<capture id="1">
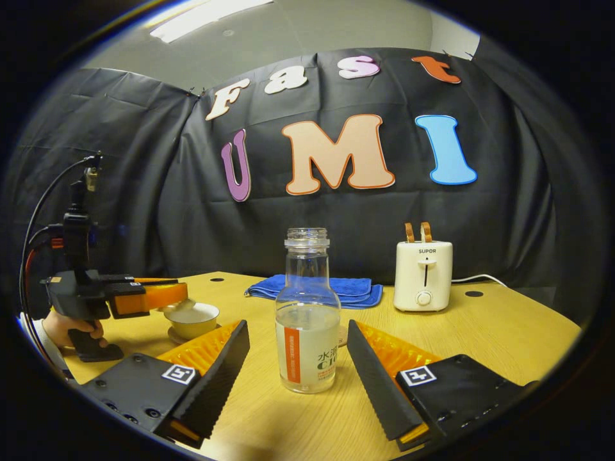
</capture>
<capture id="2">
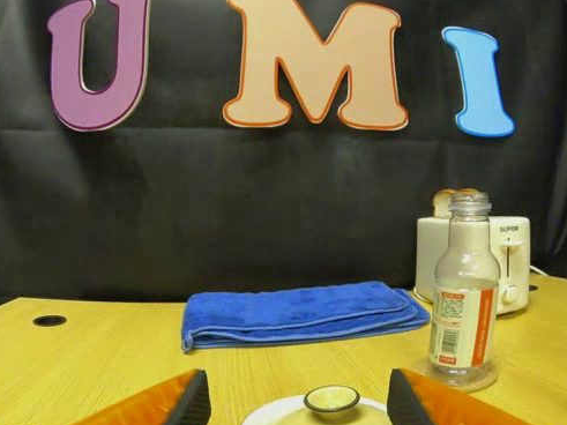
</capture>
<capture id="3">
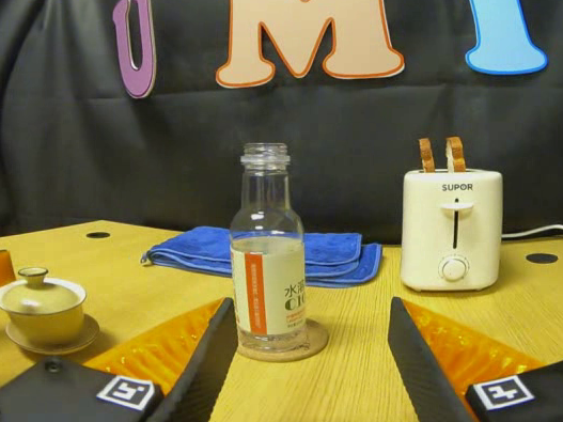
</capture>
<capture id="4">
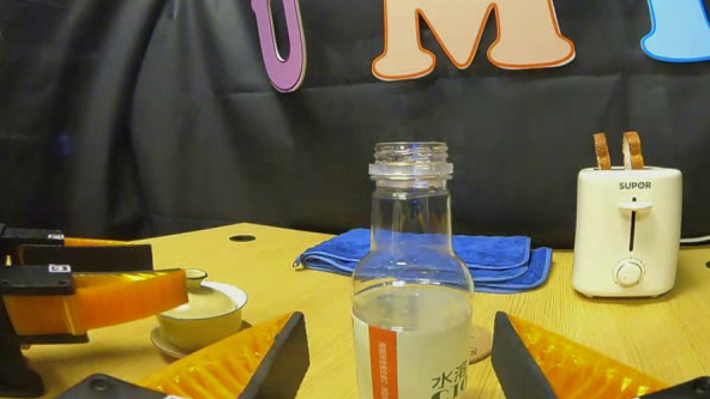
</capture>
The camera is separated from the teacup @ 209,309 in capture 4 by thirty centimetres.
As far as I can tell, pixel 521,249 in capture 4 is fifty-one centimetres from the camera.
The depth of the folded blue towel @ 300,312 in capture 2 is fifty-one centimetres.
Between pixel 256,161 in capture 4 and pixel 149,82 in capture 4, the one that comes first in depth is pixel 256,161 in capture 4.
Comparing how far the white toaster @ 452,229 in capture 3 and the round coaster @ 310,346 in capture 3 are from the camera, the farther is the white toaster.
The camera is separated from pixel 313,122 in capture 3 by sixty-one centimetres.
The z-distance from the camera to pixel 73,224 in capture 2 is fifty-nine centimetres.
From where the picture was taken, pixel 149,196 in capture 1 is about ninety-three centimetres away.
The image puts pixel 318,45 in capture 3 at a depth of fifty-six centimetres.
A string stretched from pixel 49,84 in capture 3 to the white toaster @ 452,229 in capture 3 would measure one hundred fourteen centimetres.
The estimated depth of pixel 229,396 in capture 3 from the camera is twenty-two centimetres.
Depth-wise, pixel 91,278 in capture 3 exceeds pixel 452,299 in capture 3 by nine centimetres.
